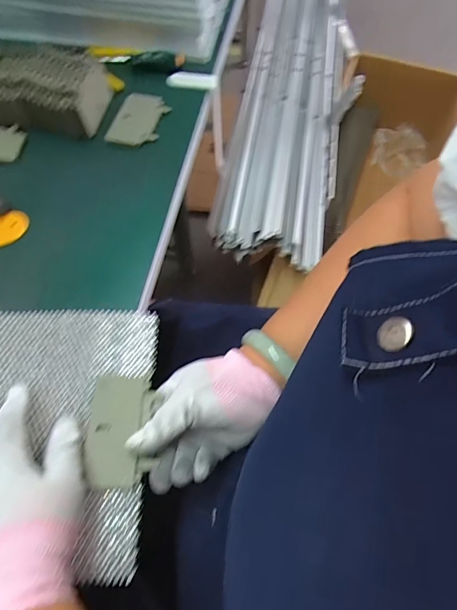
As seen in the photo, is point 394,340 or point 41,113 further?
point 41,113

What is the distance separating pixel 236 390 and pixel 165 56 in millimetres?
455

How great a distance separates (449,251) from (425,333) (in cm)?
4.1

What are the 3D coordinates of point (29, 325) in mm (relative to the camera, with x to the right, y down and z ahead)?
(-178, 18, 354)

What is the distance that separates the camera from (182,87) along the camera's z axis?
20.36 inches

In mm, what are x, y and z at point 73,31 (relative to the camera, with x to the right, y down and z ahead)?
(-217, -383, 553)

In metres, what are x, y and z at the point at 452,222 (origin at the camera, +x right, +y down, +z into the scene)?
(0.127, -0.047, 0.223)

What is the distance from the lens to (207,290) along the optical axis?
3.873 ft

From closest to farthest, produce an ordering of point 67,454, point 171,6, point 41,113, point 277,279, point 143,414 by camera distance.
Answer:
point 67,454 < point 143,414 < point 41,113 < point 171,6 < point 277,279

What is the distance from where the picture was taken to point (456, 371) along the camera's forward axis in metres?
0.15

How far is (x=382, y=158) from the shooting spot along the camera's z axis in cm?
93.2

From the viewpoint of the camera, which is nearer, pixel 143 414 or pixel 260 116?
pixel 143 414

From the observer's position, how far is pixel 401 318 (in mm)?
170

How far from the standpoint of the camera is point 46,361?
1.120 ft

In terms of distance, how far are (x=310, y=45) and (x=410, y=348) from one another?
33.27 inches

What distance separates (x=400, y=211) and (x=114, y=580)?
1.112ft

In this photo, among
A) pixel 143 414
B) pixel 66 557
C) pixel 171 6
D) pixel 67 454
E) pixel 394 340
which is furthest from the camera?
pixel 171 6

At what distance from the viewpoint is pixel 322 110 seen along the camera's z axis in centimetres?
73.0

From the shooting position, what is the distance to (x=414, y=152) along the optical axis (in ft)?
3.08

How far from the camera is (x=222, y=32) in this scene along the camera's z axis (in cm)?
57.6

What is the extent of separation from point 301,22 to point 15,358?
86.5cm

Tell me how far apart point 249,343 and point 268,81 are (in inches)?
24.58
